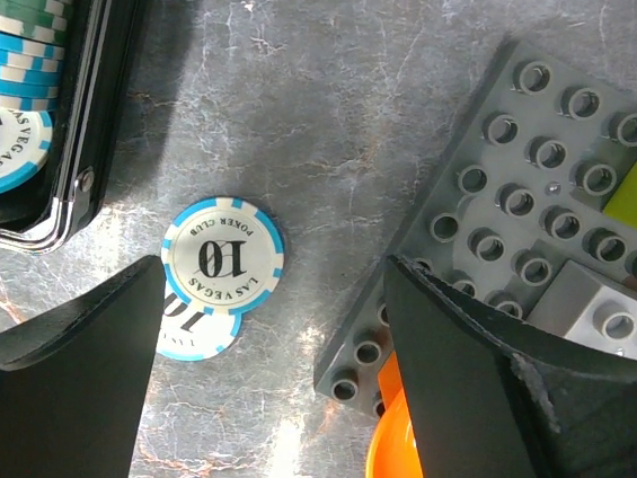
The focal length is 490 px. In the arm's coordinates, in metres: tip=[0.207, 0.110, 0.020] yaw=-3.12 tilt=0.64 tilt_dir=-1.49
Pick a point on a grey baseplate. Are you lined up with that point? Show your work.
Grey baseplate: at (554, 133)
Spot straight below the gripper: (276, 254)
Gap right in the picture: about 0.080 m
Gap up in the picture: about 0.039 m
Picture right, in the arm's axes = (cos(yaw), sin(yaw)) = (cos(-3.12), sin(-3.12)) = (-1.000, -0.022)
Picture up, in the arm's axes = (-sin(yaw), cos(yaw)) = (0.022, -1.000)
Move = gap right * picture right + gap up * picture up = 0.080 * (-1.000, -0.022) + 0.039 * (0.022, -1.000) = (-0.079, -0.041) m
Goal = tip + move = (0.207, 0.110) + (-0.079, -0.041) = (0.128, 0.069) m
Distance to move = sqrt((-0.079)^2 + (-0.041)^2) = 0.089 m
Lined up (within 0.02 m)? 0.089 >= 0.02, so no
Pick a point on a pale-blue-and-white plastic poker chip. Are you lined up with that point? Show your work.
Pale-blue-and-white plastic poker chip: at (195, 336)
Spot straight below the gripper: (276, 254)
Gap right in the picture: about -0.029 m
Gap up in the picture: about -0.031 m
Picture right, in the arm's axes = (cos(yaw), sin(yaw)) = (cos(-3.12), sin(-3.12)) = (-1.000, -0.022)
Picture up, in the arm's axes = (-sin(yaw), cos(yaw)) = (0.022, -1.000)
Move = gap right * picture right + gap up * picture up = -0.029 * (-1.000, -0.022) + (-0.031) * (0.022, -1.000) = (0.028, 0.032) m
Goal = tip + move = (0.207, 0.110) + (0.028, 0.032) = (0.235, 0.142) m
Distance to move = sqrt(0.028^2 + 0.032^2) = 0.043 m
Lined up (within 0.02 m)? 0.043 >= 0.02, so no
